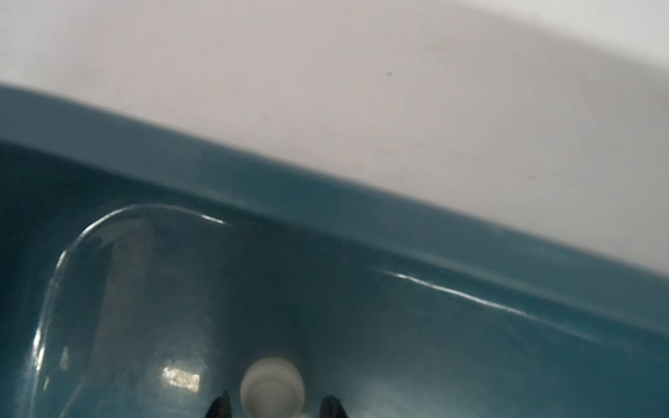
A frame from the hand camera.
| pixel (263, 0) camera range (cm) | 9.7 |
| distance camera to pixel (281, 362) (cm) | 10.6 |
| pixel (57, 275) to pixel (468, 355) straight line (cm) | 11.9 |
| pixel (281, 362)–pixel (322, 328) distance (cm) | 1.5 |
